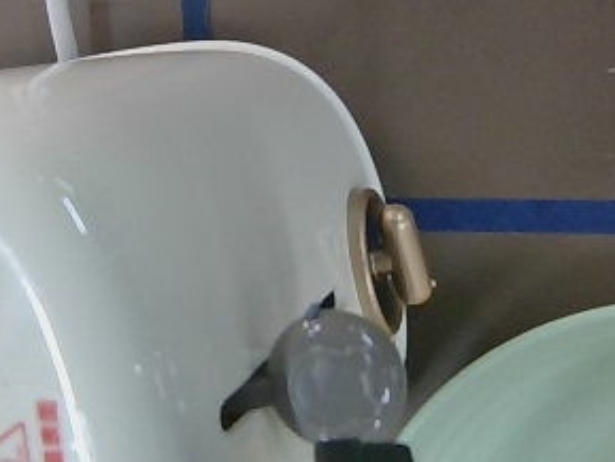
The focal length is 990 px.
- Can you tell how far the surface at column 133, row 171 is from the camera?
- 0.167 m from the camera.
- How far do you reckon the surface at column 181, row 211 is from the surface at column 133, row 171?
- Somewhere around 0.012 m.
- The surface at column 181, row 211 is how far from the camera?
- I'd estimate 0.172 m.
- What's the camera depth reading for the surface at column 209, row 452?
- It's about 0.162 m away.
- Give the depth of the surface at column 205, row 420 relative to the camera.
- Approximately 0.161 m.
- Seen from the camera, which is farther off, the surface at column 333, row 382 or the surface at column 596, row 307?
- The surface at column 596, row 307, I'd say.
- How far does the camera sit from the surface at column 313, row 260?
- Depth: 0.216 m.
